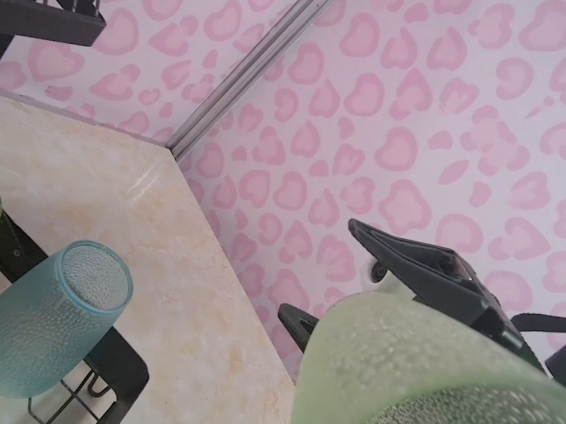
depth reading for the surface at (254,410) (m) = 0.528
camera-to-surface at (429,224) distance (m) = 0.641
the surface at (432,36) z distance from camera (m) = 0.655
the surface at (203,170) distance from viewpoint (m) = 0.839
